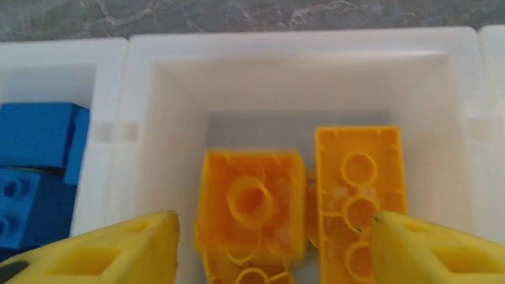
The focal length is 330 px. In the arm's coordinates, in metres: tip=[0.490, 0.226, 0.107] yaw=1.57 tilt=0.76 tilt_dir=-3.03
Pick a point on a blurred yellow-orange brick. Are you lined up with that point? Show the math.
Blurred yellow-orange brick: at (252, 203)
Where the gripper would land if lowered straight down: (284, 221)
Offset right in the picture ≈ -0.012 m
Offset up in the picture ≈ 0.006 m
Picture right, in the arm's axes = (cos(yaw), sin(yaw)) = (cos(1.57), sin(1.57)) = (0.001, 1.000)
Picture up, in the arm's axes = (-sin(yaw), cos(yaw)) = (-1.000, 0.001)
Move = offset right * picture right + offset up * picture up = -0.012 * (0.001, 1.000) + 0.006 * (-1.000, 0.001) = (-0.006, -0.012) m
Goal = tip + move = (0.490, 0.226) + (-0.006, -0.012) = (0.484, 0.214) m
Length of the move = sqrt((-0.006)^2 + (-0.012)^2) = 0.013 m
Lined up (within 0.02 m)? 0.013 < 0.02, so yes
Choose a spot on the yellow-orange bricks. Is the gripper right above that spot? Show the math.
Yellow-orange bricks: at (360, 198)
Where the gripper would land if lowered straight down: (284, 221)
Offset right in the picture ≈ 0.027 m
Offset up in the picture ≈ 0.008 m
Picture right, in the arm's axes = (cos(yaw), sin(yaw)) = (cos(1.57), sin(1.57)) = (0.001, 1.000)
Picture up, in the arm's axes = (-sin(yaw), cos(yaw)) = (-1.000, 0.001)
Move = offset right * picture right + offset up * picture up = 0.027 * (0.001, 1.000) + 0.008 * (-1.000, 0.001) = (-0.008, 0.027) m
Goal = tip + move = (0.490, 0.226) + (-0.008, 0.027) = (0.482, 0.253) m
Length of the move = sqrt((-0.008)^2 + 0.027^2) = 0.028 m
Lined up (within 0.02 m)? 0.028 >= 0.02, so no
